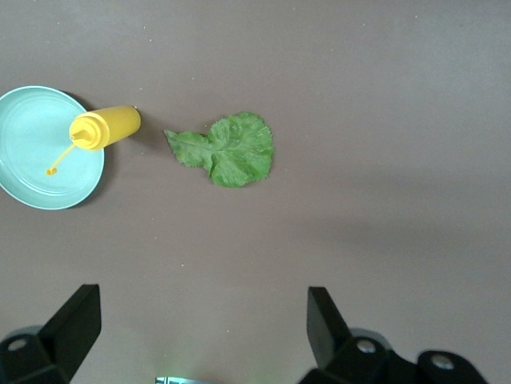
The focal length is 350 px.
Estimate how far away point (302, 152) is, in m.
0.548
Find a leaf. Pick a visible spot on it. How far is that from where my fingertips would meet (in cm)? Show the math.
Where the fingertips would meet: pixel (207, 295), depth ≈ 16.4 cm
Leaf: pixel (234, 153), depth ≈ 54.7 cm
Ahead = object depth - fingertip depth = 54.7 - 16.4 = 38.3 cm
Right of the fingertips ≈ 1.8 cm
Down from the fingertips ≈ -8.0 cm
Straight-line distance = √(ahead² + right² + down²) = √(38.3² + 1.8² + (-8.0)²) = 39.2 cm
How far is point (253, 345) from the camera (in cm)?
63.9
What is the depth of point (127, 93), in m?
0.545
